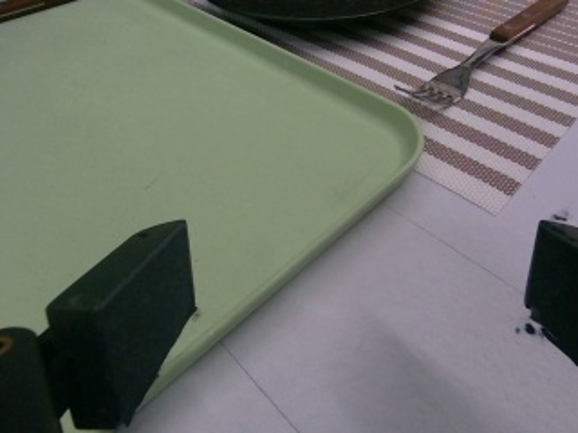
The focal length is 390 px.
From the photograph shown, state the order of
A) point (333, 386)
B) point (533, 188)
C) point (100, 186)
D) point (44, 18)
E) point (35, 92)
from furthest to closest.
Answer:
point (44, 18)
point (35, 92)
point (100, 186)
point (533, 188)
point (333, 386)

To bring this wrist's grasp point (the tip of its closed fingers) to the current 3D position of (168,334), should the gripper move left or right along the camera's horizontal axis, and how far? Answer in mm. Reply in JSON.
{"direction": "left", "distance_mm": 44}

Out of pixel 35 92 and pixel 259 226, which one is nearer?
pixel 259 226

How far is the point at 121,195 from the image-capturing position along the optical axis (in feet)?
0.64

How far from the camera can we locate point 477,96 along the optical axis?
0.22m

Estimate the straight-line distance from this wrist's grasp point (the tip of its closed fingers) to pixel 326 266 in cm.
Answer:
5.1

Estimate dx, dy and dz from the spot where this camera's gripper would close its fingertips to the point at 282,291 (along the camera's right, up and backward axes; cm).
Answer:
(-2.1, -2.3, -4.4)

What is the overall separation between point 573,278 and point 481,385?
66 mm

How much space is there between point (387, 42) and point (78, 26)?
0.793ft

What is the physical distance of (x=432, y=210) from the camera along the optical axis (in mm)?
173

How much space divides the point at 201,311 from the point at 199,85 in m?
0.16

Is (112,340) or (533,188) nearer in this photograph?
(112,340)

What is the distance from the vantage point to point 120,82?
0.26m

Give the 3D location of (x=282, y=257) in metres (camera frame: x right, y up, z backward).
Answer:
(-0.002, -0.017, -0.165)

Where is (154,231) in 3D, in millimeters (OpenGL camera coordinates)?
(-30, -3, -91)

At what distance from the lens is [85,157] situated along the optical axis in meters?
0.22

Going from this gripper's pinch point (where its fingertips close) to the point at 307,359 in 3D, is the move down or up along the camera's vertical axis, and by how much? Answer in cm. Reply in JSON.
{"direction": "down", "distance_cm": 4.4}

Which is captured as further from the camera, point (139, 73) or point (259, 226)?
point (139, 73)

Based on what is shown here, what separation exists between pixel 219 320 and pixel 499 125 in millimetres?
176

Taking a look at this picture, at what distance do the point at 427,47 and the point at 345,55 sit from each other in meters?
0.06

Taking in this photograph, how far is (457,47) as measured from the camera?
0.844 feet

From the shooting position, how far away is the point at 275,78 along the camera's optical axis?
0.25 meters

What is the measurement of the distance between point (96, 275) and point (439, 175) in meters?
0.16

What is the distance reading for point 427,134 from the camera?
20.5 centimetres

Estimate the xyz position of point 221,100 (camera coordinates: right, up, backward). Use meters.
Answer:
(-0.040, 0.070, -0.239)

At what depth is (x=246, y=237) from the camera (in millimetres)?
173

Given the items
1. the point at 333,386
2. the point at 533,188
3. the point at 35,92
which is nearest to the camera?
the point at 333,386
